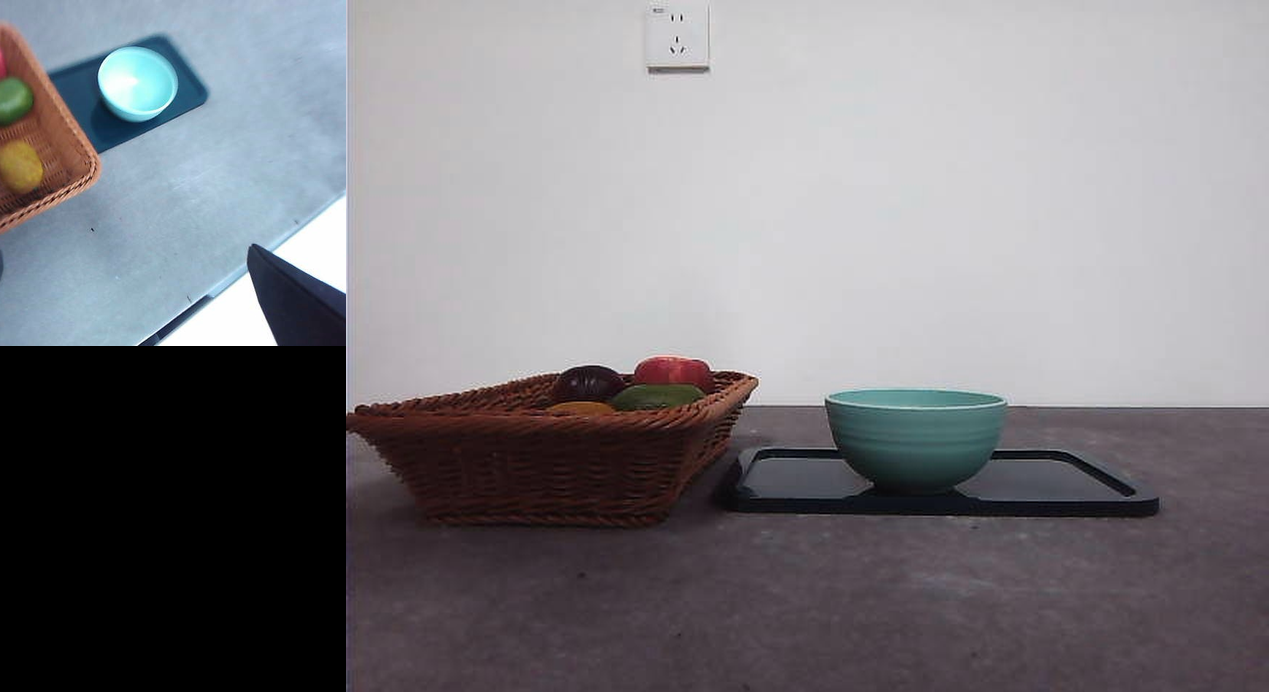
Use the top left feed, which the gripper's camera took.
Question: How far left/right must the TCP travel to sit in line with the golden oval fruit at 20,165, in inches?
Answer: 5.3 in to the left.

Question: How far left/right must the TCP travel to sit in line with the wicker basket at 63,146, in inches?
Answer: 3.5 in to the left.

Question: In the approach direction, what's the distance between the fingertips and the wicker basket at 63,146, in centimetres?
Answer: 34.3 cm.

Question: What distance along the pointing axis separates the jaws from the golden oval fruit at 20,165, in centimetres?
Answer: 28.7 cm.

